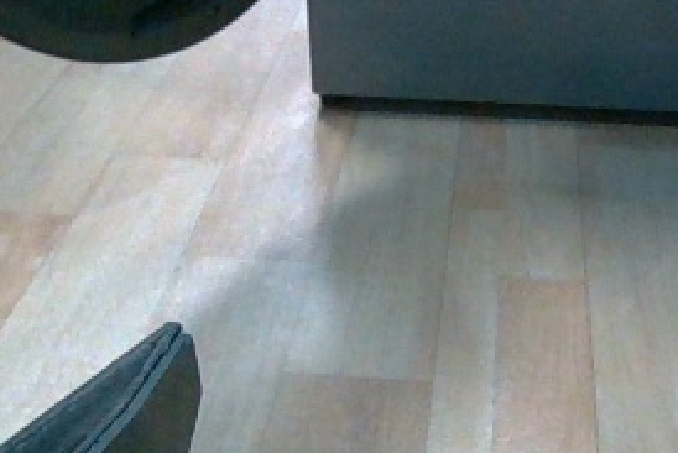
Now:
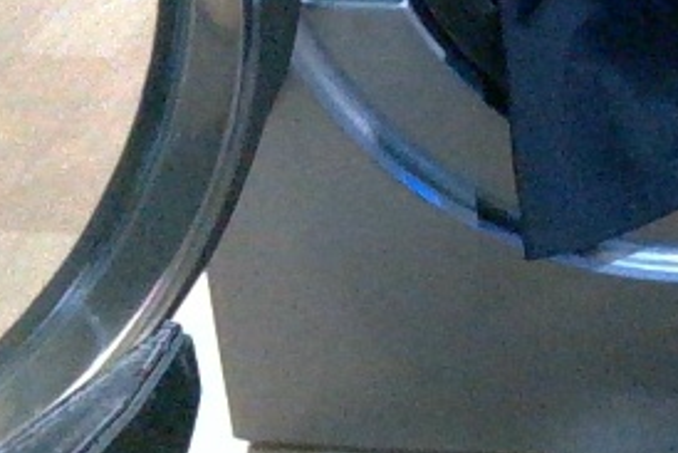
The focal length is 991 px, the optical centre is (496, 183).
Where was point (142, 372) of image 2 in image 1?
on the gripper
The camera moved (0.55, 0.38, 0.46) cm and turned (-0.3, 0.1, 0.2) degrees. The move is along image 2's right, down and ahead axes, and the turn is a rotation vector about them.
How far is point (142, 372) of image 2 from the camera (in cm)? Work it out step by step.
In image 1: it moves with the camera, so can't triangulate
Depth by eye: about 8.9 cm
